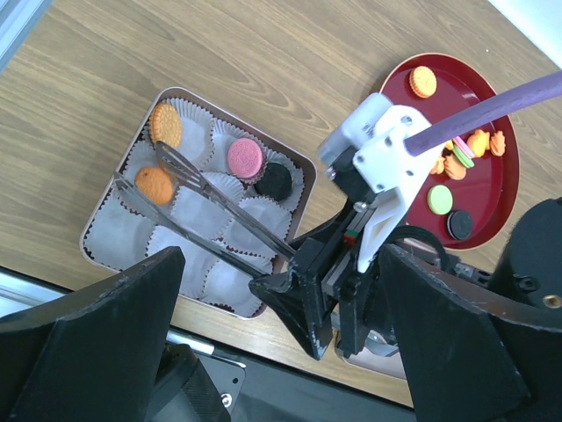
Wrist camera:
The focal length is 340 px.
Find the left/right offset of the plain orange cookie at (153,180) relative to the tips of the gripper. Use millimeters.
left: 129 millimeters

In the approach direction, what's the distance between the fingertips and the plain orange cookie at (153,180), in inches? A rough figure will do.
6 inches

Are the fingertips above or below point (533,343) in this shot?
above

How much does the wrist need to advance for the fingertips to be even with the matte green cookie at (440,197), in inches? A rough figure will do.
10 inches

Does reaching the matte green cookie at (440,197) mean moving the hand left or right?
right

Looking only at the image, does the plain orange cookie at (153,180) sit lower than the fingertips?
no

